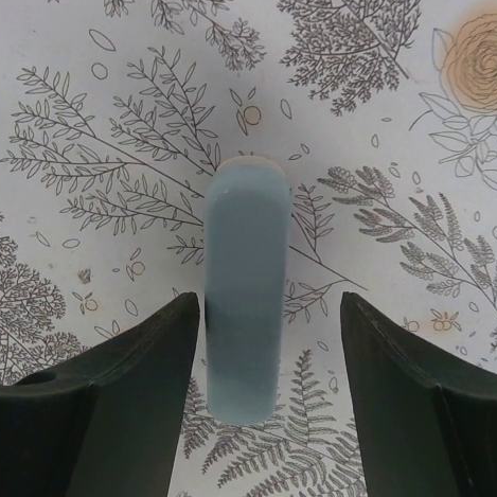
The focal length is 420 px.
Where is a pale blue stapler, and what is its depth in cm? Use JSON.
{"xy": [245, 297], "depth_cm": 14.3}
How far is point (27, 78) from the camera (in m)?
0.162
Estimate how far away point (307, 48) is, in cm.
16.5
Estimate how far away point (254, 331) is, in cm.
14.8
